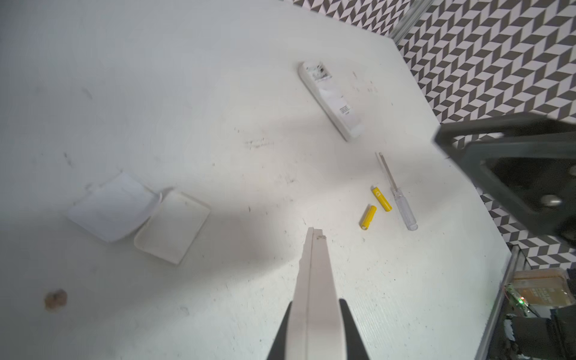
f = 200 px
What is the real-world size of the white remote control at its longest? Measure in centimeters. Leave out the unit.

14.9

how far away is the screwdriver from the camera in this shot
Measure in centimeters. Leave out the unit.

36.6

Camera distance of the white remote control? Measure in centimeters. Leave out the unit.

34.7

